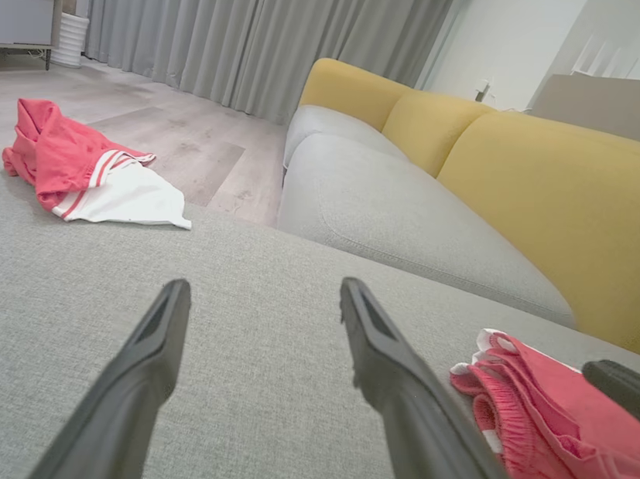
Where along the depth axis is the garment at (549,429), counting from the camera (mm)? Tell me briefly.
235 millimetres or so.

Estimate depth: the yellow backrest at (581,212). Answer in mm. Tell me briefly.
Depth: 939 millimetres.

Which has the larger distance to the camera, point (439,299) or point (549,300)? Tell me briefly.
Point (549,300).

